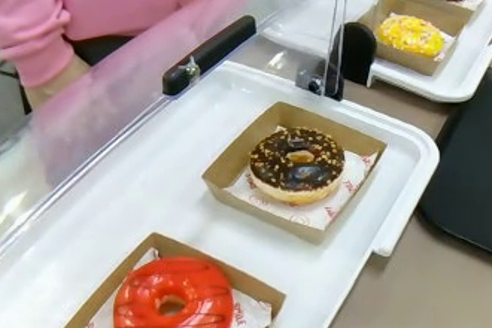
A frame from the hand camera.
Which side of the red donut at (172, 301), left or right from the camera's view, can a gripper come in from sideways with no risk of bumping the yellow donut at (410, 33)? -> left
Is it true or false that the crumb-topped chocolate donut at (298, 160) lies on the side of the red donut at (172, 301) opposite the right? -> false
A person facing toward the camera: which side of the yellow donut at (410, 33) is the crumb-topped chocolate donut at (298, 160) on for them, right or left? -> right
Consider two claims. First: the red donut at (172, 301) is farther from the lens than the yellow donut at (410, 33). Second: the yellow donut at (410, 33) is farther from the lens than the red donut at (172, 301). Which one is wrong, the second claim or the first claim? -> the first claim
